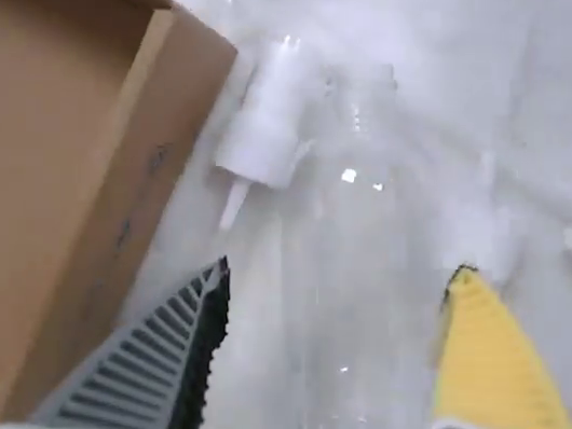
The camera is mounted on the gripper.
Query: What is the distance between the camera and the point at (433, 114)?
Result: 6.2 in
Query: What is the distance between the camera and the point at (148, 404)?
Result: 3.3 in
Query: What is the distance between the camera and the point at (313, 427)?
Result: 6.8 in
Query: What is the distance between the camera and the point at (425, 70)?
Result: 6.2 in
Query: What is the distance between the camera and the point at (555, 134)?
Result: 5.9 in
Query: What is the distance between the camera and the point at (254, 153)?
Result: 6.3 in
